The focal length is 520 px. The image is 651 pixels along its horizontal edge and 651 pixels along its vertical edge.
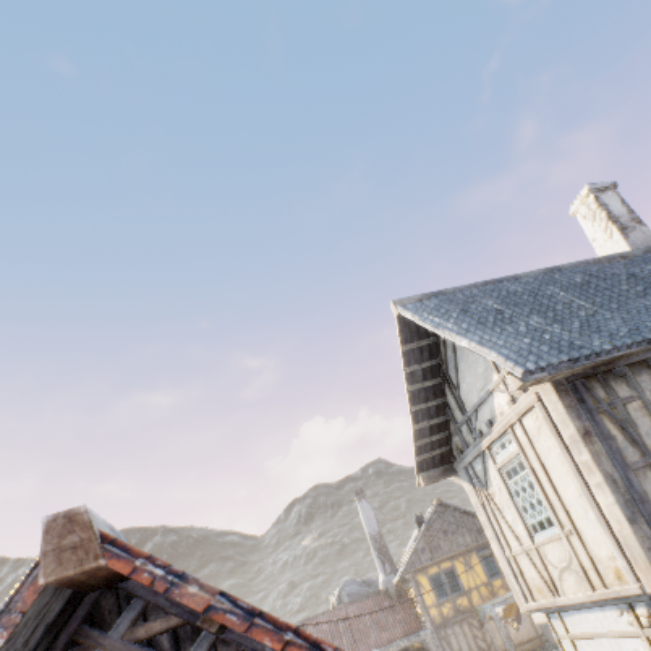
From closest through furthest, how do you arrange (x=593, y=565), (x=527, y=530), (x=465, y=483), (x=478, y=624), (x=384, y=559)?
(x=593, y=565)
(x=527, y=530)
(x=465, y=483)
(x=478, y=624)
(x=384, y=559)

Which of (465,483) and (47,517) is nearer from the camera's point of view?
(47,517)

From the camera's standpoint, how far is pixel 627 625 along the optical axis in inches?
259

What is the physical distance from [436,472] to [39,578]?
9178 millimetres

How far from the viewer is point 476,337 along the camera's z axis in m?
7.98

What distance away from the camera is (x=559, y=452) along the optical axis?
23.4 ft

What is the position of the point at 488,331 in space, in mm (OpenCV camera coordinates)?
(2670, 147, 8244)

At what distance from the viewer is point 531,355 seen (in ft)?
22.7

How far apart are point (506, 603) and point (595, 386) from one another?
796 inches

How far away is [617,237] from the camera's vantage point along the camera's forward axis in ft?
40.5

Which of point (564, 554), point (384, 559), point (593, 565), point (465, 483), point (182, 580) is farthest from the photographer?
point (384, 559)

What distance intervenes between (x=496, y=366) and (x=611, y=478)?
2.68 m

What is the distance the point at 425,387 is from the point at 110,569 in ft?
27.5

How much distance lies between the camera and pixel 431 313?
9481 mm

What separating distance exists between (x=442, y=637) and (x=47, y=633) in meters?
27.3

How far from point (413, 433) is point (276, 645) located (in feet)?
27.4

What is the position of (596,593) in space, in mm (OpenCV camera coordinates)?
(3951, 3910, 6751)

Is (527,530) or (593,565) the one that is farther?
(527,530)

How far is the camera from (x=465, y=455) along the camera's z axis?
10.1 m

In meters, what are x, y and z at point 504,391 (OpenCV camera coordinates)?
(3.04, 1.15, 8.41)

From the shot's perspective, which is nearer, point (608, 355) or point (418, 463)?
point (608, 355)

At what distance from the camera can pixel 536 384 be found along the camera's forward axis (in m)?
6.81

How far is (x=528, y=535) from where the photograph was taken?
26.9 feet
